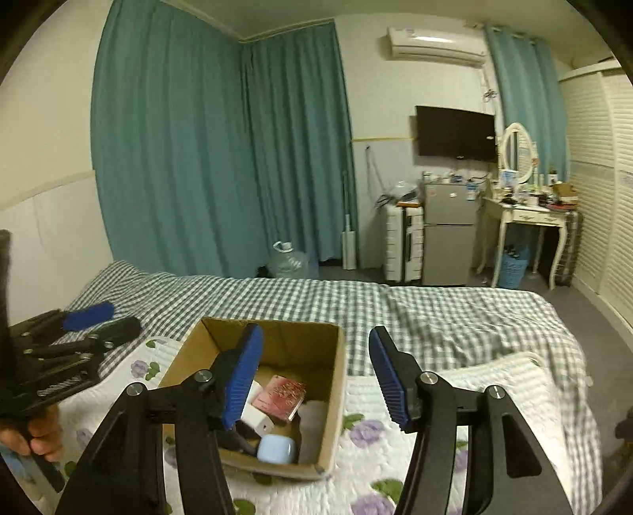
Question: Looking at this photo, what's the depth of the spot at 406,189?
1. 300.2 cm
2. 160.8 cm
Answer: 2

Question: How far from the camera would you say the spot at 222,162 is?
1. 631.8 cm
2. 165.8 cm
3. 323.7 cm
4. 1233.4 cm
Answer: 2

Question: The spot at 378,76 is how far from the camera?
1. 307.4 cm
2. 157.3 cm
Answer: 2

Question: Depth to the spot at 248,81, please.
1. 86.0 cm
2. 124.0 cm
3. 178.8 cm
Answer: 3

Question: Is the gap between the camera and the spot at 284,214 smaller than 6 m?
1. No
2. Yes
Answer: 2

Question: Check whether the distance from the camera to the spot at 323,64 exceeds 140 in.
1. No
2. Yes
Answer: 1

